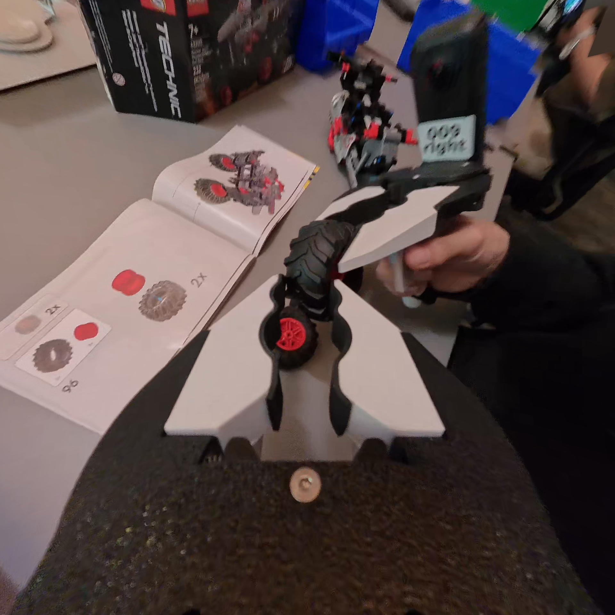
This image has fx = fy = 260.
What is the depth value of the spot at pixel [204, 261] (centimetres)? roughly 25.4 cm
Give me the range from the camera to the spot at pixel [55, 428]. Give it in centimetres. roughly 18.1 cm
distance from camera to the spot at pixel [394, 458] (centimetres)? roughly 6.4 cm
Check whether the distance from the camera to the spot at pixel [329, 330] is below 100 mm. no
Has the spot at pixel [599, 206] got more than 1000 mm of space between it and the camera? yes
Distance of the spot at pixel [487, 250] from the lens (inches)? roughly 7.6 in
